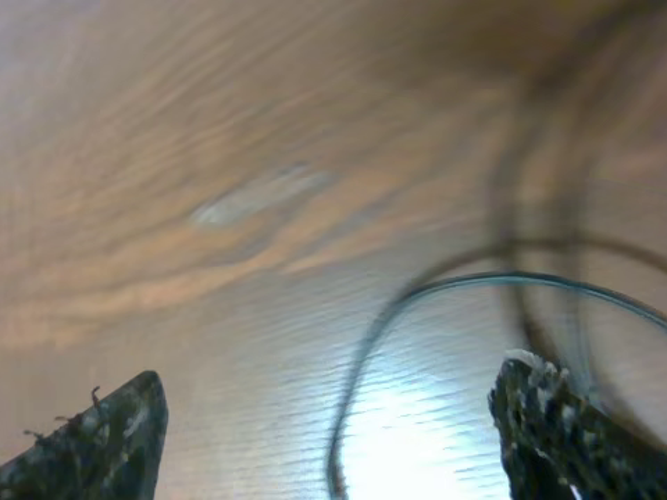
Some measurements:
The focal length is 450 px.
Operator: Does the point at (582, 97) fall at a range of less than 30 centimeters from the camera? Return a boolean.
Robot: True
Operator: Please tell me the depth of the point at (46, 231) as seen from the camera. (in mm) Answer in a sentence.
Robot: The distance between the lens and the point at (46, 231) is 299 millimeters.
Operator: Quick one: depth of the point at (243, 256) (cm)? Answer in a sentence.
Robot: The estimated depth of the point at (243, 256) from the camera is 25.0 centimeters.
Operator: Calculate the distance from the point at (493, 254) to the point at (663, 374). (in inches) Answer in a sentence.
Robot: The point at (663, 374) lies at a distance from the point at (493, 254) of about 3.2 inches.
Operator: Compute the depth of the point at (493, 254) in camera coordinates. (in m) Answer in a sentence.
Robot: The estimated depth of the point at (493, 254) from the camera is 0.207 meters.
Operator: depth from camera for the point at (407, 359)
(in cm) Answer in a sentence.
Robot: From where the picture was taken, the point at (407, 359) is about 22.4 centimeters away.
